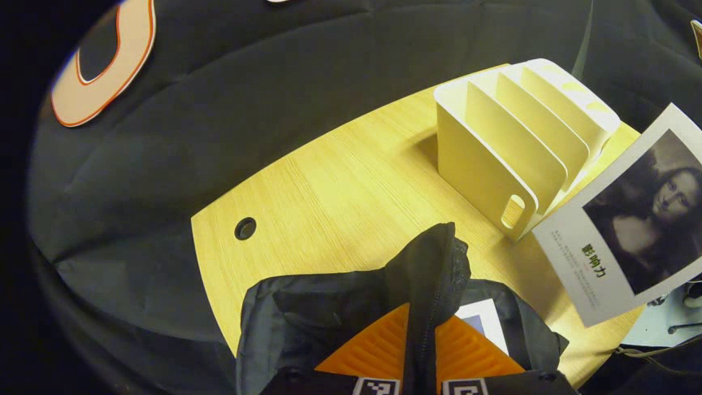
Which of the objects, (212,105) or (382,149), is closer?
(212,105)

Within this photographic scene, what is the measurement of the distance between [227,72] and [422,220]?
0.455 m

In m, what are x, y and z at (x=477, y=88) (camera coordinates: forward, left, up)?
(0.348, -0.191, 0.205)

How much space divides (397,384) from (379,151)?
521 millimetres

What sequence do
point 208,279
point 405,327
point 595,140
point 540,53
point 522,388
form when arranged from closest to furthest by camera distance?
point 522,388 < point 405,327 < point 595,140 < point 208,279 < point 540,53

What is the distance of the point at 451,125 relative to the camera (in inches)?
13.51

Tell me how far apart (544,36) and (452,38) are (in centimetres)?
38.6

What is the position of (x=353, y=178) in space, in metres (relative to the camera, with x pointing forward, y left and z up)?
(0.523, -0.005, 0.044)

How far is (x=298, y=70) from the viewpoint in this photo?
0.434 metres

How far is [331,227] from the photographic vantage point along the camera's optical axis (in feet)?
1.538

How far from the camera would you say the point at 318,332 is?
0.312m

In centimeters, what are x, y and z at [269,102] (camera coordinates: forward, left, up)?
(46.7, 17.0, 20.8)

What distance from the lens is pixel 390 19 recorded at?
0.401 m

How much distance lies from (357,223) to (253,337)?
11.13 inches

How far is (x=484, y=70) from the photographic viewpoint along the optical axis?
2.177ft

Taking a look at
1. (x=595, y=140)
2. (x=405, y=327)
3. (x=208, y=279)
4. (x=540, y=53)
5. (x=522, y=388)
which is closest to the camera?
(x=522, y=388)

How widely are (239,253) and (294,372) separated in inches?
18.52

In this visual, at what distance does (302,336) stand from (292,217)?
0.261 m

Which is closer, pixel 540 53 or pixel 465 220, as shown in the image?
pixel 465 220

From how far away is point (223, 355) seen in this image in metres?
0.674

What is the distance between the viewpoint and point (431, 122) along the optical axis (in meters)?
0.571

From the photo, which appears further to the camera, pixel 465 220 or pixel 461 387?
pixel 465 220

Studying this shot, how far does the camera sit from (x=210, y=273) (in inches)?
18.94
